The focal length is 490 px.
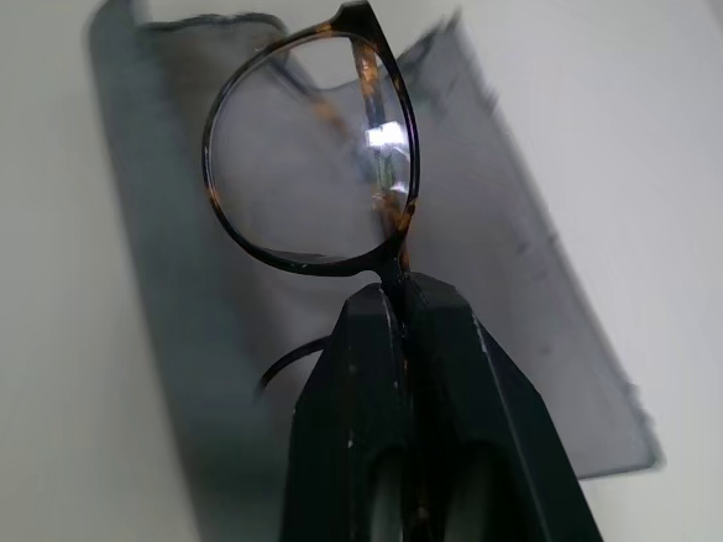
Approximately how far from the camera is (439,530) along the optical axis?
2.51 inches

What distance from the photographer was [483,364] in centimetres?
6.6

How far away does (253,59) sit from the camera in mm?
122

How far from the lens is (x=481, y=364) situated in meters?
0.066

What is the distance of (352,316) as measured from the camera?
7.6 cm

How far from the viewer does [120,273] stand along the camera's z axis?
12.3cm

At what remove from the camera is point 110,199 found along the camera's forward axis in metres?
0.127
